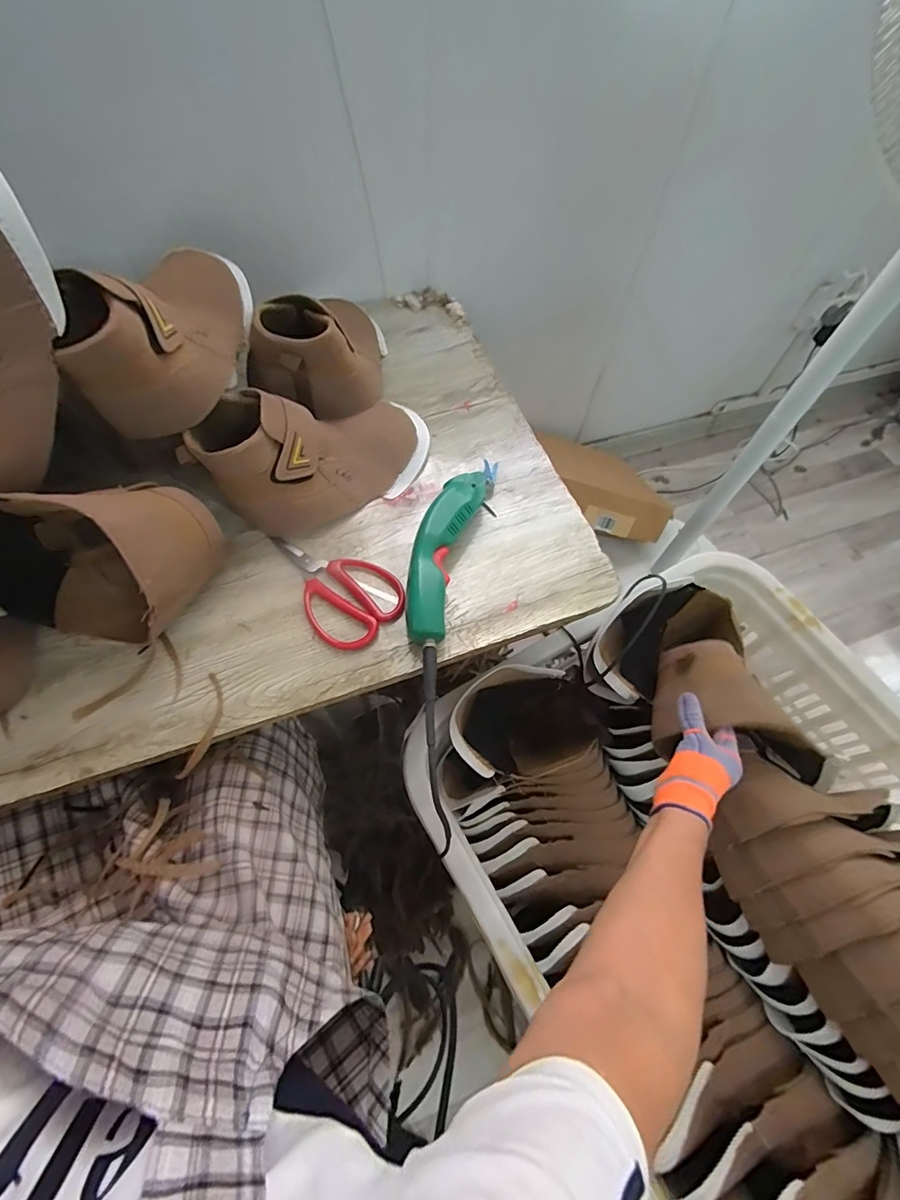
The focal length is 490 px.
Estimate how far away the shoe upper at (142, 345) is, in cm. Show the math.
Edges: (56, 344), (248, 344)
Real span across the view: about 18.8 cm
Apparent span = 248 - 56 = 192 px
Depth = focal length * real span / apparent span = 490 * 18.8 / 192 = 48.0 cm
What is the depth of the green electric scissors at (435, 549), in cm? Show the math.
Edges: (486, 461), (425, 645)
Real span across the view: about 21.0 cm
Apparent span = sqrt((486 - 425)^2 + (645 - 461)^2) = 194 px
Depth = focal length * real span / apparent span = 490 * 21.0 / 194 = 53.0 cm
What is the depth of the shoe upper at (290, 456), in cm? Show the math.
Edges: (182, 440), (427, 461)
Real span across the view: about 27.5 cm
Apparent span = sqrt((427 - 182)^2 + (461 - 440)^2) = 246 px
Depth = focal length * real span / apparent span = 490 * 27.5 / 246 = 54.8 cm
